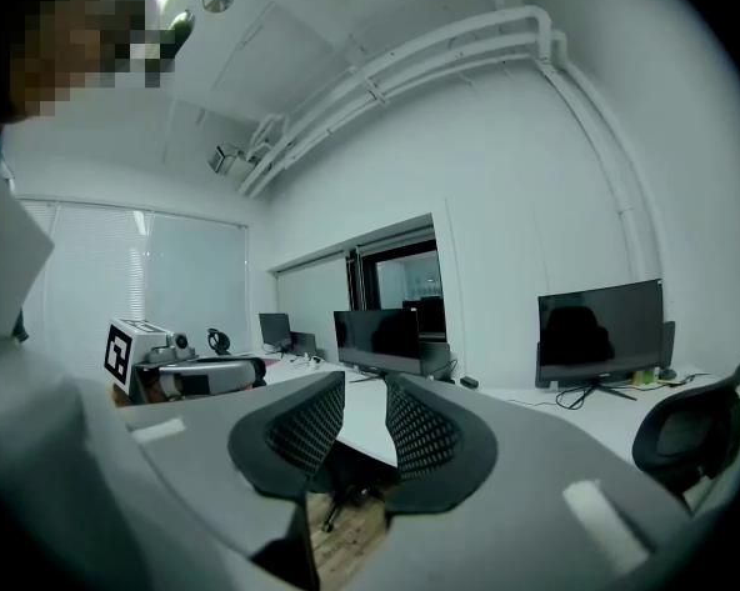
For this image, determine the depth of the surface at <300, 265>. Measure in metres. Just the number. 2.103
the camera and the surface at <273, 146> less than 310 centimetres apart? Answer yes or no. yes
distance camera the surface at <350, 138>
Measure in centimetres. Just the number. 147.0
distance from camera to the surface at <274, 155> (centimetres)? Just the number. 150.0
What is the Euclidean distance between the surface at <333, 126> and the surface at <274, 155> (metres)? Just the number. 0.698
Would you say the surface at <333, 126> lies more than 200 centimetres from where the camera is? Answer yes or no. no
